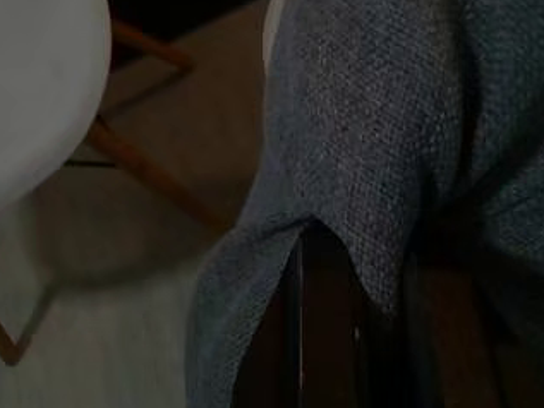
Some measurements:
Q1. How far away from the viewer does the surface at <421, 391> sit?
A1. 0.075m

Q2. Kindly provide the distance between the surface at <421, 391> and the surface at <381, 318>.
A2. 0.013m

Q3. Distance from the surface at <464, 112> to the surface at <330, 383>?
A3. 0.039m

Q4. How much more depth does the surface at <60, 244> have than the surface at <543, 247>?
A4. 0.915m

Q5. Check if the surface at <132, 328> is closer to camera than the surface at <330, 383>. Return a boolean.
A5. false

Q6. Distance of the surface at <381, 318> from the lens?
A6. 0.086m

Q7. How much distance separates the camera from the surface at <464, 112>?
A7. 0.089m

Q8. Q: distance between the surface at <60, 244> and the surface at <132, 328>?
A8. 0.189m

